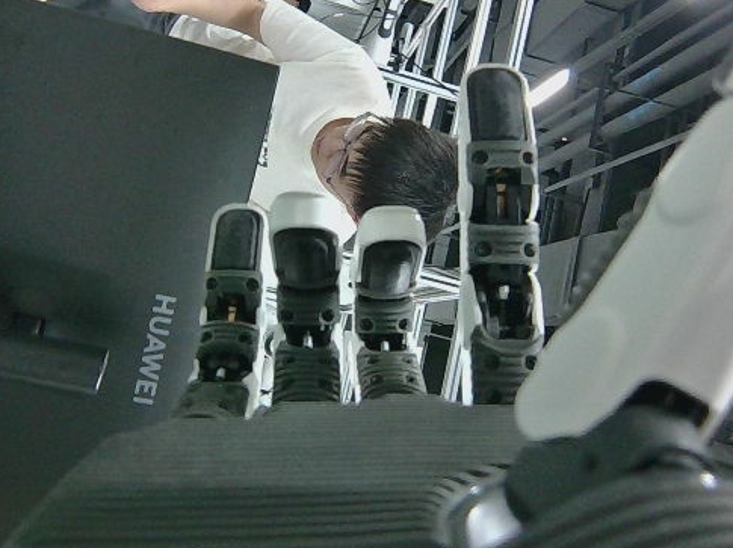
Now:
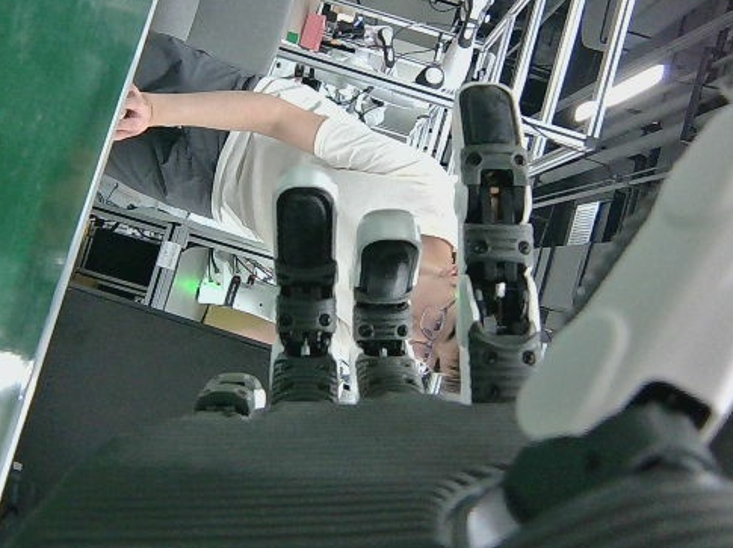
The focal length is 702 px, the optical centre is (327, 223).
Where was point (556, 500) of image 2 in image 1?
on the gripper
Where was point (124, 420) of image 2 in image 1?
[64, 131]
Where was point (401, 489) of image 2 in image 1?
on the gripper
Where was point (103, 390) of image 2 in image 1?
[42, 99]
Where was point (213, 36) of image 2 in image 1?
out of view
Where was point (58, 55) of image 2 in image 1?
out of view
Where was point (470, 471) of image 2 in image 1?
on the gripper
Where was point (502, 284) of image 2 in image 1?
moved
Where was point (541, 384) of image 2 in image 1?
on the gripper
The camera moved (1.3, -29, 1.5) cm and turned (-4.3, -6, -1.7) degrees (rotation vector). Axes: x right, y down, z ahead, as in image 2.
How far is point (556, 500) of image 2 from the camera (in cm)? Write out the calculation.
Same point in image 1: it moves with the camera, so can't triangulate
Depth ≈ 7.4 cm
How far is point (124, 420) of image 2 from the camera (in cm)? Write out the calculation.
Same point in image 1: (64, 131)
Lens distortion: small
With the camera's turn undone = (64, 131) rotated by (4.3, 6, 1.7) degrees = (146, 74)
Parallax in y = 74 − 420 = -346 px
Pixels from centre = 74 − 223 = -149 px
Depth = (focal length × move down − pixels from centre × move ahead) ÷ parallax = (702 × (-29) − (-149) × 1.5) ÷ (-346) = (-20358 − (-223.5)) ÷ (-346) = -20134.5 ÷ (-346) = 58.2 cm
